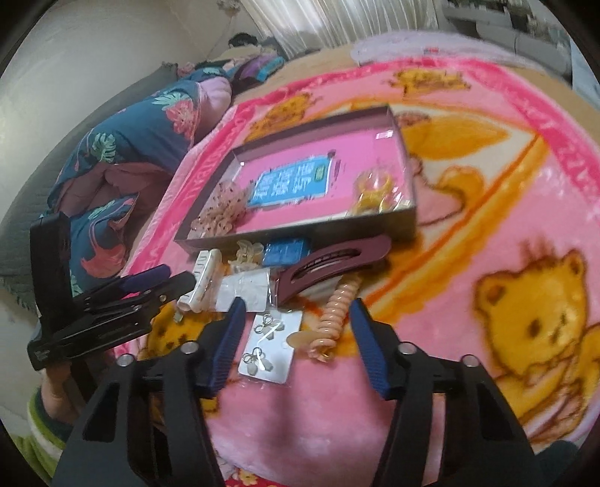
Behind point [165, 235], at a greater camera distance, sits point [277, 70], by 29.3 inches.
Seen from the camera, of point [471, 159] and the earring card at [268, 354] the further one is point [471, 159].
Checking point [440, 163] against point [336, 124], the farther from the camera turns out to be point [336, 124].
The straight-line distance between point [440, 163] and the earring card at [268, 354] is 10.7 inches.
